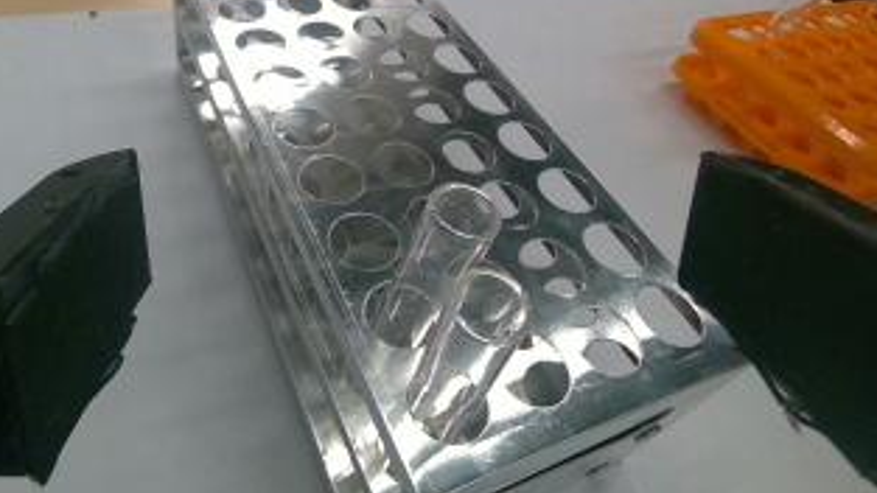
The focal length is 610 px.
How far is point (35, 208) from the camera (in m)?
0.076
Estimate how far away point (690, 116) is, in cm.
36.4
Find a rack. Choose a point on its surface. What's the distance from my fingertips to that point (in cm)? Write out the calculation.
Where the fingertips would meet: at (403, 178), depth ~ 11.2 cm
Rack: at (374, 113), depth ~ 20.1 cm
Forward = object depth - fingertip depth = 20.1 - 11.2 = 8.9 cm
Right of the fingertips ~ -0.2 cm
Down from the fingertips ~ -2.0 cm
Distance = sqrt(forward**2 + right**2 + down**2) = sqrt(8.9**2 + (-0.2)**2 + (-2.0)**2) = 9.1 cm
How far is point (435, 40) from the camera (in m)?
0.239
